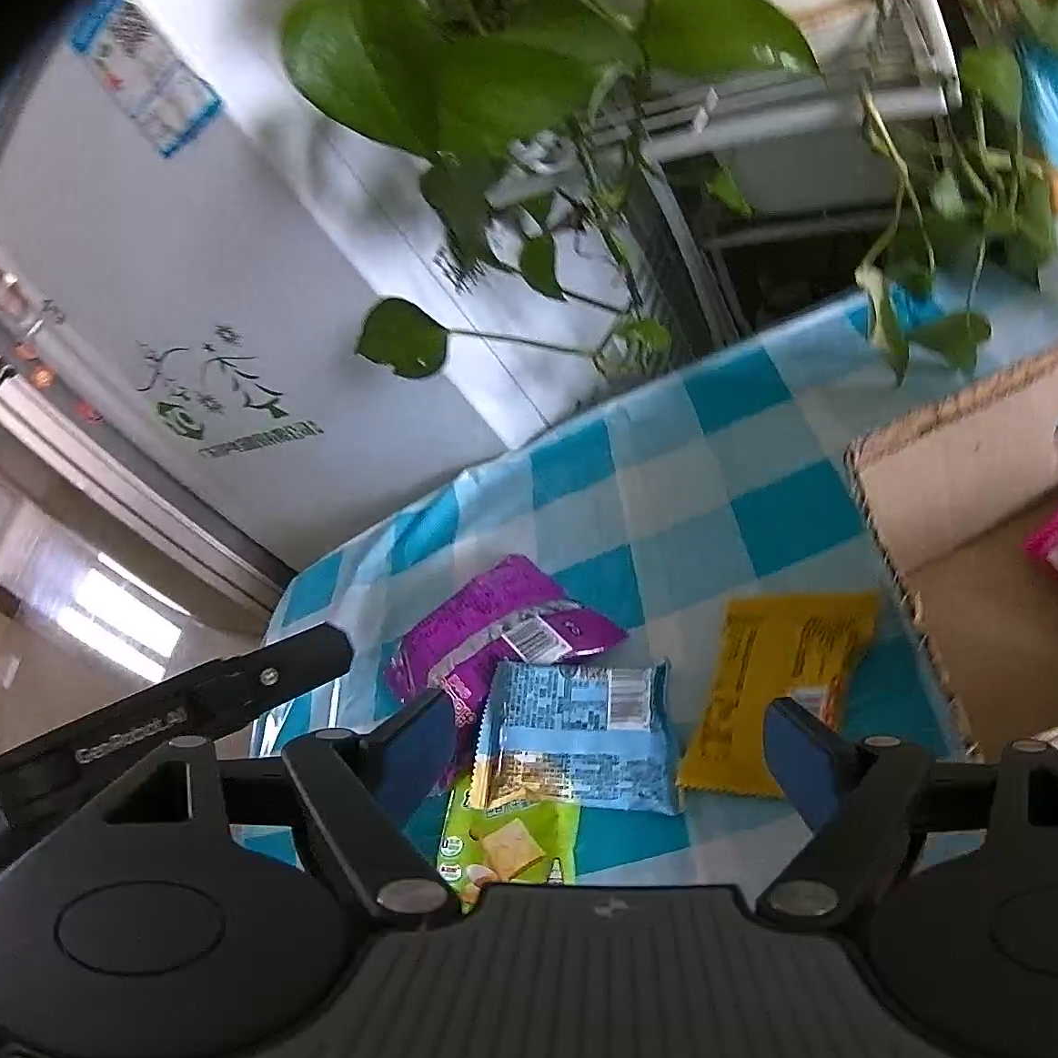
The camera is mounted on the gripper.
### If I want to set a napkin beside the light blue packet near x=572, y=735 on the side away from the yellow packet near x=794, y=644, which side of the light blue packet near x=572, y=735 is that in the image, right or left?
left

### Would tapping the yellow packet near x=794, y=644 from the right move it closer to the middle of the image?
yes

